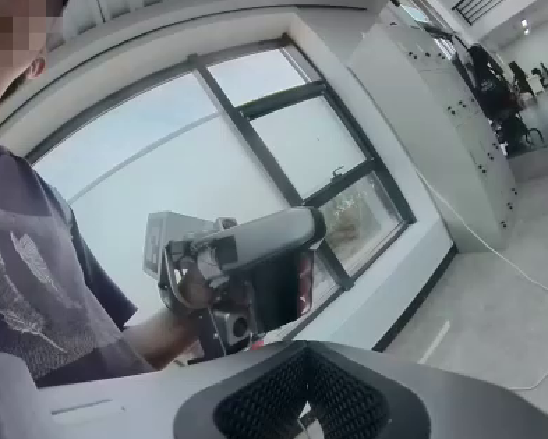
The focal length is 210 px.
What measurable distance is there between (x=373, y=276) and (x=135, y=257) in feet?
5.334

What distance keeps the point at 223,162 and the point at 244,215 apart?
403 mm

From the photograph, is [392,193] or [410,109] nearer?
[410,109]

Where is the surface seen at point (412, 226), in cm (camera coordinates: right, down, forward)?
(123.9, 5.1, 165.0)

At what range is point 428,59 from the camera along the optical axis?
3.719 feet

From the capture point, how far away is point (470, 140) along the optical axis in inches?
41.86

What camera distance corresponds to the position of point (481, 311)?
2.700ft

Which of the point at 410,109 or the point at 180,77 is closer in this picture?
the point at 410,109

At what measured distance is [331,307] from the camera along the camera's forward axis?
54.52 inches

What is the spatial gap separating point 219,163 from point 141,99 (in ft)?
2.714

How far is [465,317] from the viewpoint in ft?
2.926

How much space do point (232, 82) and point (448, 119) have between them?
1641 mm

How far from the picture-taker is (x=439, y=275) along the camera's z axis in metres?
1.328

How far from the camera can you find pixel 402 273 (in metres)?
1.279

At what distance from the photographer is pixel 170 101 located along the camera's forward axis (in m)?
1.453

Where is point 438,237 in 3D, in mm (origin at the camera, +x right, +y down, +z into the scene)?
(1344, 135, 1410)

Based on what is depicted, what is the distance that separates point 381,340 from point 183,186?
1680mm

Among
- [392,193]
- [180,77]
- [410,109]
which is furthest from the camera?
[392,193]

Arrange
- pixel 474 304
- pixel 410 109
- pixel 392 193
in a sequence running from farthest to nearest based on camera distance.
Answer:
pixel 392 193 > pixel 410 109 > pixel 474 304

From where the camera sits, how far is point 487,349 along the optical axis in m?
0.629

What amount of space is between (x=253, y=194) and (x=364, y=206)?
3.130 ft

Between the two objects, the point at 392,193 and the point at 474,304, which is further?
the point at 392,193

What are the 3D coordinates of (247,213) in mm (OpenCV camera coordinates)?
(-181, -38, 1446)
